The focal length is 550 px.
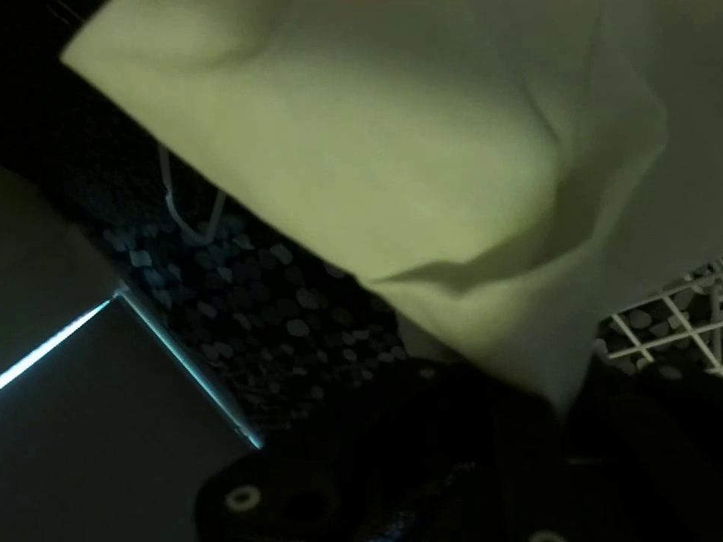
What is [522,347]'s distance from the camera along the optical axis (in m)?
0.11

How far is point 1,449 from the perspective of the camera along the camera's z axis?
3.271 ft

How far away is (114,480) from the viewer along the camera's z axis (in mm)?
1095

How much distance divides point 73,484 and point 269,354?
417 mm

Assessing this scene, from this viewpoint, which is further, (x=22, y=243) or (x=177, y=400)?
(x=177, y=400)

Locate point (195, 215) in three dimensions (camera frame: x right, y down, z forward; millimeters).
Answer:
(-214, -72, 736)

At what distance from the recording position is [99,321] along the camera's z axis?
1.16 metres

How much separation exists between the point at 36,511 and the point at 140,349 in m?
0.33

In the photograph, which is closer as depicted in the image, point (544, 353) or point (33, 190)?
point (544, 353)

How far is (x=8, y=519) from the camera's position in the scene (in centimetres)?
97.3

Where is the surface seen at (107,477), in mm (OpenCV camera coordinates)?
(-479, 393, 1089)

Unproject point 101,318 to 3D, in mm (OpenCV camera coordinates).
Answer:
(-522, 95, 1160)

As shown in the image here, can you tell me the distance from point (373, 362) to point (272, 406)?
0.34 metres

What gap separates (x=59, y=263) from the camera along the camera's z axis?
111.1 centimetres

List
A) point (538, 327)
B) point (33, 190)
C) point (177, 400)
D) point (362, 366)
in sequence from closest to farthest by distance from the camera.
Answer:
point (538, 327), point (362, 366), point (33, 190), point (177, 400)

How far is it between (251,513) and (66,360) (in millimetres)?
1159

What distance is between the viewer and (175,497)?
1.16 m

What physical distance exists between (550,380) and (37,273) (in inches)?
45.84

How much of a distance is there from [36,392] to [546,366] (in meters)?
1.15

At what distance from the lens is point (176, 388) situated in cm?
122.5

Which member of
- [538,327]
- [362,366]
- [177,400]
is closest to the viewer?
[538,327]

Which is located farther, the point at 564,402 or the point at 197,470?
the point at 197,470

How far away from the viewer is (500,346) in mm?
110
